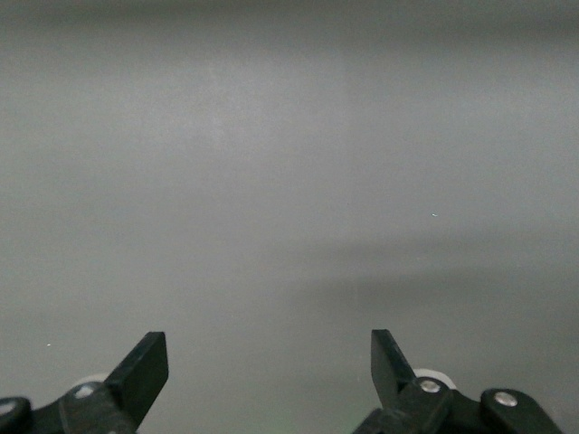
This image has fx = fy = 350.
* **line length the spot at pixel (116, 264) to the spot at pixel (63, 34) (m):** 0.38
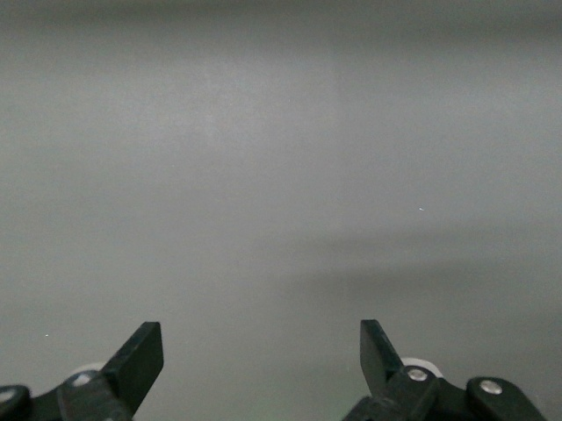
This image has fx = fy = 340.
* **line length the spot at pixel (392, 259) to the spot at pixel (168, 153) (m):** 0.43
